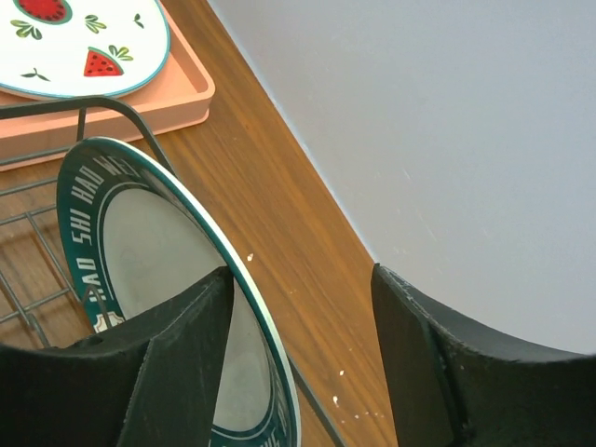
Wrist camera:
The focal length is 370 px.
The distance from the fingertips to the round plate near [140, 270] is 11.2 cm.
